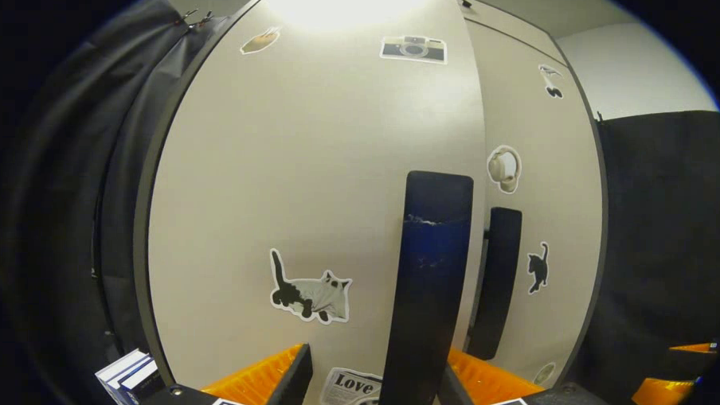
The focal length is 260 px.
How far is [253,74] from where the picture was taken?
0.169 meters

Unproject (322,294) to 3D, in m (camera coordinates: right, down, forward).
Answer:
(-0.021, 0.058, 0.133)

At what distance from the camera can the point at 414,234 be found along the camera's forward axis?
0.356 feet

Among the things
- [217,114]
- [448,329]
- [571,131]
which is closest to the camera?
[448,329]

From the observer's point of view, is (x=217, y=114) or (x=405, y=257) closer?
(x=405, y=257)

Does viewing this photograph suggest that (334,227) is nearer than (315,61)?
Yes

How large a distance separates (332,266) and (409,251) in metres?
0.049

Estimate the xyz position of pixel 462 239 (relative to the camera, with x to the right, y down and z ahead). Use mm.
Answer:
(45, 18, 105)

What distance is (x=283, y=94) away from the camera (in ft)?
0.526

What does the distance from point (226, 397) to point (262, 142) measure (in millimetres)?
161

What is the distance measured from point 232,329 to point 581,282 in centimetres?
34.3

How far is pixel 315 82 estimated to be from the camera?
160mm

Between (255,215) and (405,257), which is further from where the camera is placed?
(255,215)

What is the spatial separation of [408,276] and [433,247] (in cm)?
1.9

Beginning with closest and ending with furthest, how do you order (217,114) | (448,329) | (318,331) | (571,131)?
(448,329)
(318,331)
(217,114)
(571,131)

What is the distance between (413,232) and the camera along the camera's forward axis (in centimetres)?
10.9

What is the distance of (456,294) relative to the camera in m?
0.100

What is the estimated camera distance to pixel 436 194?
111 mm

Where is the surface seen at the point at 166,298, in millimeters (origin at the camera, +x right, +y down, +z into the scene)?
(-152, 76, 140)

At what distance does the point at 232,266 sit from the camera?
14.1cm

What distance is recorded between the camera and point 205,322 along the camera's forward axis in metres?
0.135

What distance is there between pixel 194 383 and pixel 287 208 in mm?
190

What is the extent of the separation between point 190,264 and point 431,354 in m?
0.163
